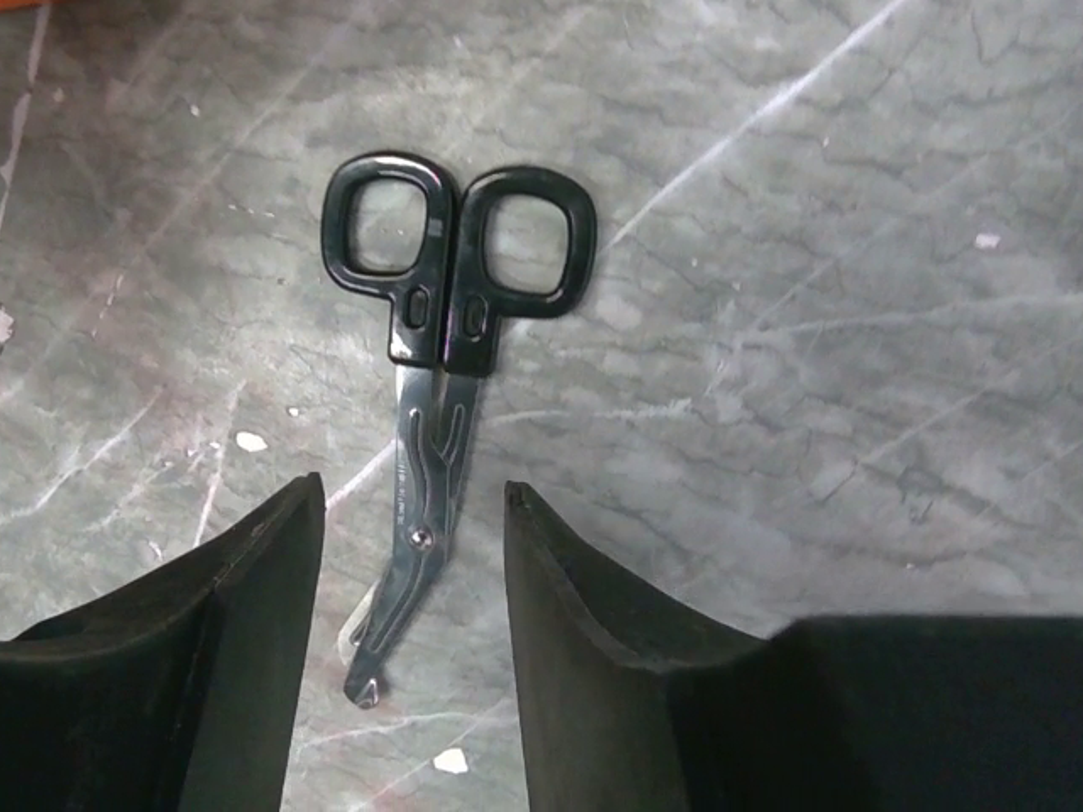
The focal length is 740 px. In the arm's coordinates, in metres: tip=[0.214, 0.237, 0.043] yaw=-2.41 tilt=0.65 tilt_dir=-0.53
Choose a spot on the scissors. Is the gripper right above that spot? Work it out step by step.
Scissors: pixel (452, 303)
Where the gripper would land: (446, 445)
Offset right in the picture ≈ 0.002 m
Offset up in the picture ≈ 0.035 m
Picture right, in the arm's axes = (cos(yaw), sin(yaw)) = (cos(-2.41), sin(-2.41)) = (-0.744, -0.668)
Picture up, in the arm's axes = (-sin(yaw), cos(yaw)) = (0.668, -0.744)
Move = offset right × picture right + offset up × picture up = 0.002 × (-0.744, -0.668) + 0.035 × (0.668, -0.744) = (0.022, -0.027) m
New position = tip + move = (0.214, 0.237) + (0.022, -0.027) = (0.236, 0.210) m
Length of the move = √(0.022² + (-0.027)²) = 0.035 m
Lined up (within 0.02 m)? 0.035 ≥ 0.02, so no
